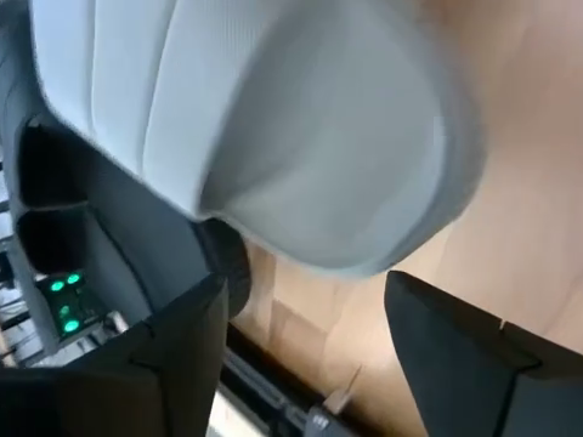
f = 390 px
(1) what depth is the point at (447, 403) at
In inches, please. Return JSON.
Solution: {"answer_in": 3.1}
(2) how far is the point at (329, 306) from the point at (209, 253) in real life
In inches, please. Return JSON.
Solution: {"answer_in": 3.9}
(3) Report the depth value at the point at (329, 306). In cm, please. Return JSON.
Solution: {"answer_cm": 23.9}
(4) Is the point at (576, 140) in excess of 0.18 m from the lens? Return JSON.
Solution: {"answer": false}
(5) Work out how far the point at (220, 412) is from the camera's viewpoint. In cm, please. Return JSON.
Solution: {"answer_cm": 37.5}
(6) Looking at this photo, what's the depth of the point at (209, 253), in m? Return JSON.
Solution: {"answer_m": 0.168}
